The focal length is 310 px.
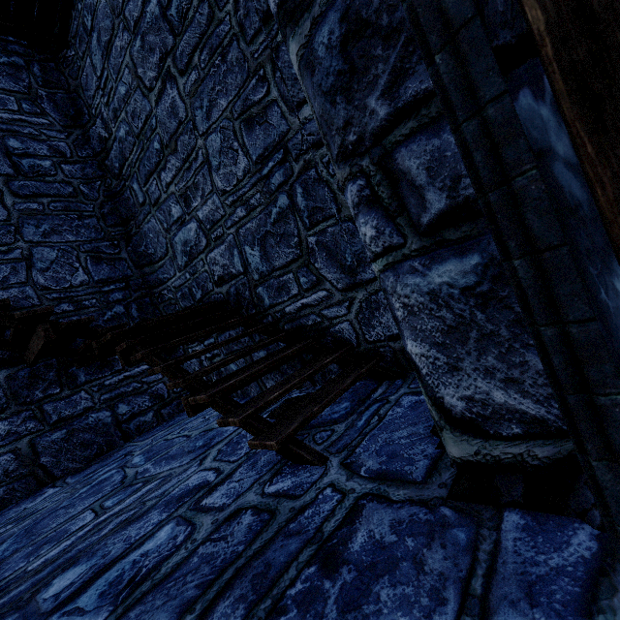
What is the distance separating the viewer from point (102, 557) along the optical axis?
2066 millimetres

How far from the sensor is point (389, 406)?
8.66 ft

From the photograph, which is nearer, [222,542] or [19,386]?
[222,542]

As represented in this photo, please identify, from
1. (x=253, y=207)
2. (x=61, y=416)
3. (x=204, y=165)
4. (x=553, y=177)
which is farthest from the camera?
(x=61, y=416)

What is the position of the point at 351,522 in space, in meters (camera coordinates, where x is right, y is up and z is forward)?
(0.20, -1.03, 1.50)

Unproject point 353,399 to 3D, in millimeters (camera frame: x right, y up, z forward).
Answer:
(438, -911, 3150)

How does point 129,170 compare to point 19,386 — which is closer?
point 19,386

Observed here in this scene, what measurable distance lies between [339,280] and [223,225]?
211 centimetres

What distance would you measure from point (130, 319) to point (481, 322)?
639cm

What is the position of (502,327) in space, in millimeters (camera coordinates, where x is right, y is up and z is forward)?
(737, -69, 1188)

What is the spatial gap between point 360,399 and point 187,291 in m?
3.97

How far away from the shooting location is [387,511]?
148cm

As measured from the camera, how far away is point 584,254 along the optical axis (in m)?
0.71

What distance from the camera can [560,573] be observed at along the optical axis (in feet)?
3.12

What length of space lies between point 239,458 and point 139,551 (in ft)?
3.16

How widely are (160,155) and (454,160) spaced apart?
5344mm

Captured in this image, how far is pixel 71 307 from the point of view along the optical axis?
544 centimetres

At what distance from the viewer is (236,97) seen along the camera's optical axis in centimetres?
378

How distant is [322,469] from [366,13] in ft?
7.83

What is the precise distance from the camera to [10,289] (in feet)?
16.2

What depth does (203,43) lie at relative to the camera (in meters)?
3.89

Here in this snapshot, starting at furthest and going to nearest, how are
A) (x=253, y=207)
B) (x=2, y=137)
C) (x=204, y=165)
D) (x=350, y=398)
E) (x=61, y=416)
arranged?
(x=2, y=137), (x=61, y=416), (x=204, y=165), (x=253, y=207), (x=350, y=398)

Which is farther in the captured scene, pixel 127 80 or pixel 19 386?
pixel 127 80
